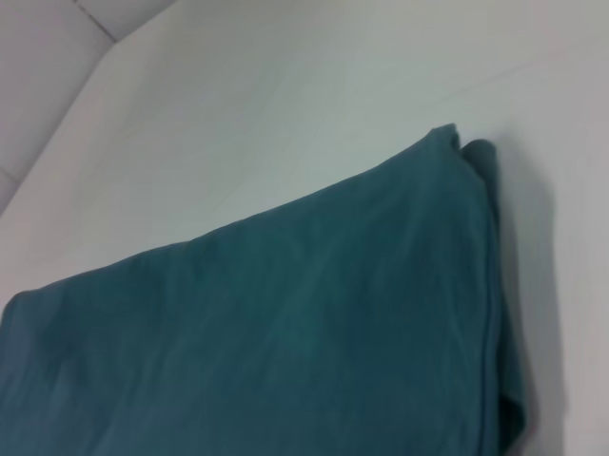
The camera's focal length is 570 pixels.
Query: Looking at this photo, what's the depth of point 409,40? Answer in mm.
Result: 467 mm
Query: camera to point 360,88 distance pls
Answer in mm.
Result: 467 mm
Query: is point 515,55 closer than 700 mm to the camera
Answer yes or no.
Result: yes
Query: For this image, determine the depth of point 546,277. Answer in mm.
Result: 262 mm
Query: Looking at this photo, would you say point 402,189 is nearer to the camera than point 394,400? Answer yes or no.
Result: no
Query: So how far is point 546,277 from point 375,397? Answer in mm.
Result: 96 mm
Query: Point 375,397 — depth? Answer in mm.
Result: 274 mm
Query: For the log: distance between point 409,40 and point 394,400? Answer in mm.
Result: 309 mm
